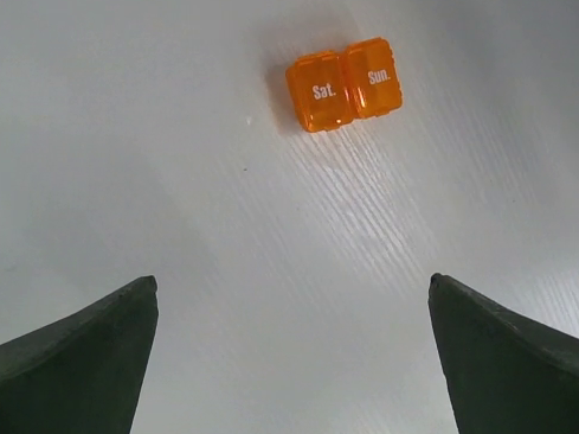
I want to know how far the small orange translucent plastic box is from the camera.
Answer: 10 inches
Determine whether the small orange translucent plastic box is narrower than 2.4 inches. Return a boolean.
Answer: True
